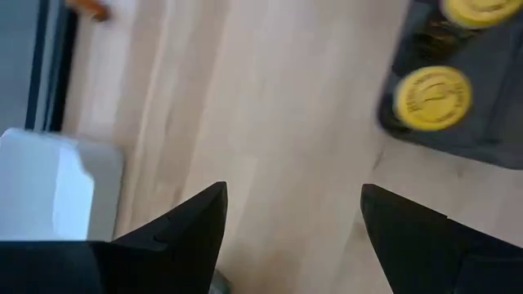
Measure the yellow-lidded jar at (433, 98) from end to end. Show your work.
Physical size: about 4.9 cm
Endpoints: (433, 66), (433, 130)
Size in the image = 130 - 66 = 64 px
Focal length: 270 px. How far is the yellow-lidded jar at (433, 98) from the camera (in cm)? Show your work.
Depth = focal length * physical size / size in the image = 270 * 4.9 / 64 = 20.7 cm
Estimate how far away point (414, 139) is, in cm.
31.0
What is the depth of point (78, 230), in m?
0.438
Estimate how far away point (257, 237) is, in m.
0.367
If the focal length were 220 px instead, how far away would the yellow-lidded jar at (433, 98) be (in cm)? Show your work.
Depth = focal length * physical size / size in the image = 220 * 4.9 / 64 = 16.8 cm
